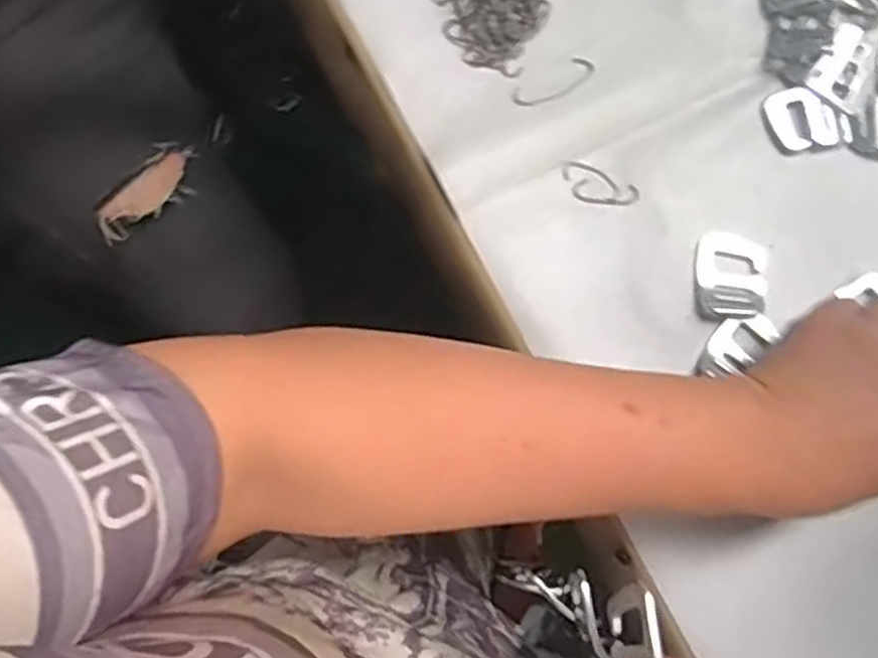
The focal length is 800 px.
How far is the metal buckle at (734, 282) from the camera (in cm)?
42.2
